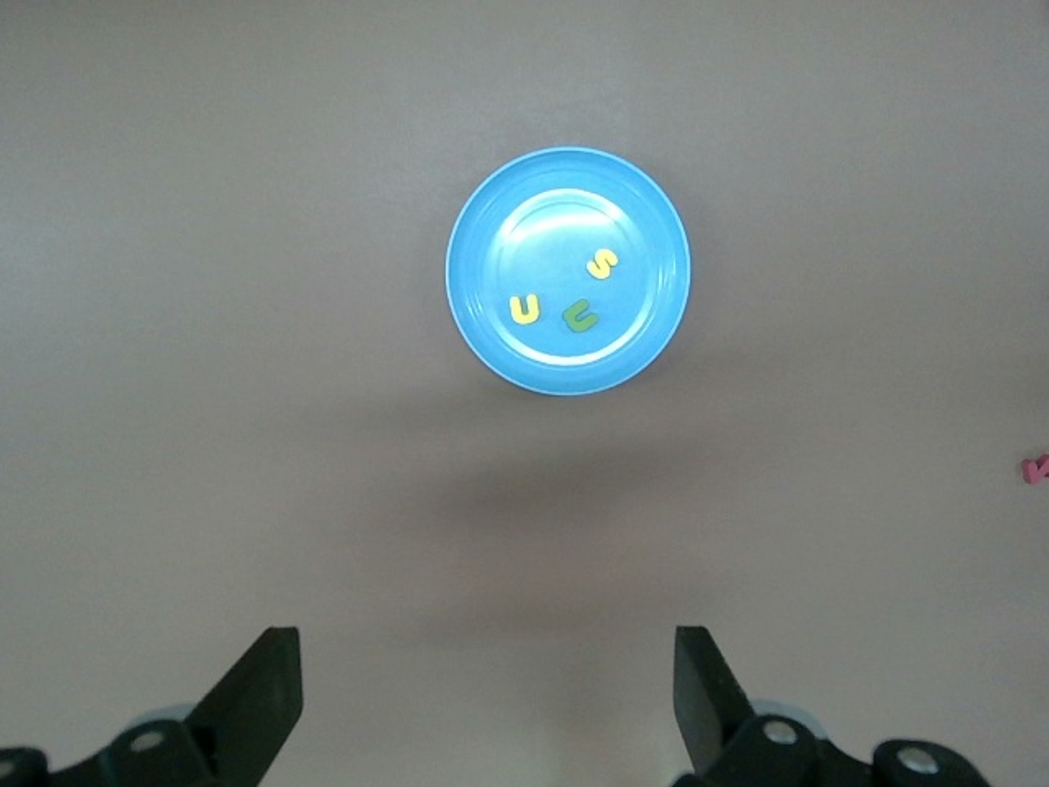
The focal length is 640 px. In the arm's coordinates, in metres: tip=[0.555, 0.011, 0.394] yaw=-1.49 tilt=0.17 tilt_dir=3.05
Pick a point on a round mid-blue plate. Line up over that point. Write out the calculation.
Round mid-blue plate: pixel (569, 266)
Spot straight below the gripper: (530, 359)
Gap right in the image ≈ 0.032 m
Gap up in the image ≈ 0.077 m
Image right, in the arm's axes = (cos(yaw), sin(yaw)) = (cos(-1.49), sin(-1.49)) = (0.081, -0.997)
Image up, in the arm's axes = (-sin(yaw), cos(yaw)) = (0.997, 0.081)
Move = gap right * image right + gap up * image up = 0.032 * (0.081, -0.997) + 0.077 * (0.997, 0.081) = (0.079, -0.026) m
Target = tip + move = (0.555, 0.011) + (0.079, -0.026) = (0.634, -0.015) m
Length of the move = sqrt(0.079^2 + (-0.026)^2) = 0.083 m
Lined up before moving (within 0.02 m)? 0.083 >= 0.02, so no
